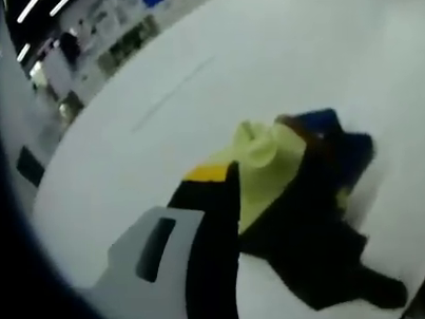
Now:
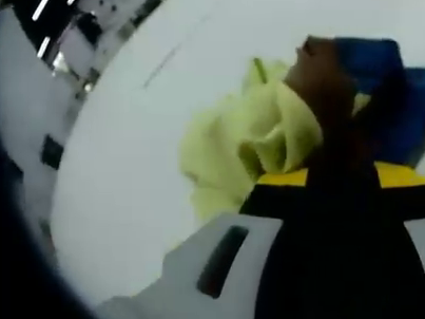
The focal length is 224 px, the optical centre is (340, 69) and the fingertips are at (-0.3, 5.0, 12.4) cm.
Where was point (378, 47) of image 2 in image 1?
[324, 115]
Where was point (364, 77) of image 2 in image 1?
[313, 139]
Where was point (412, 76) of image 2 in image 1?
[346, 139]
